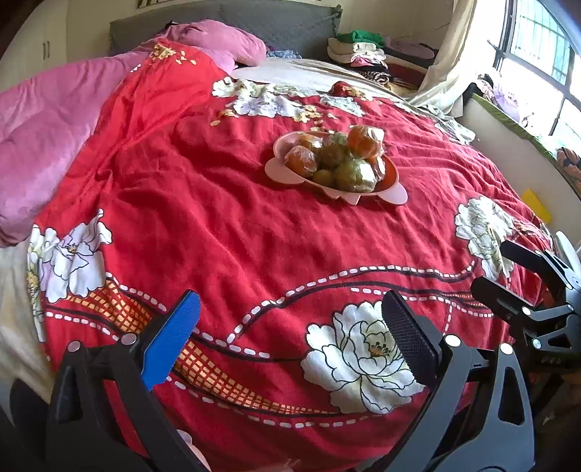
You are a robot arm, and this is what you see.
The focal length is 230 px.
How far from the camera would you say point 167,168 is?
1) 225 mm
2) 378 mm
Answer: 1
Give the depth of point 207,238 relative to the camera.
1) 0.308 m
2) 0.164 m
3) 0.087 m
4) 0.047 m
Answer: 2
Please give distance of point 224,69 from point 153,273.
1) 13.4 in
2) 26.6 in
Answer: 2
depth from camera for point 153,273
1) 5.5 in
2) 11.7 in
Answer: 1
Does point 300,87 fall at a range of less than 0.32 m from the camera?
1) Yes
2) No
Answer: 2
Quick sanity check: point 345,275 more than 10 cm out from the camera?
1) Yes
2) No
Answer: 1
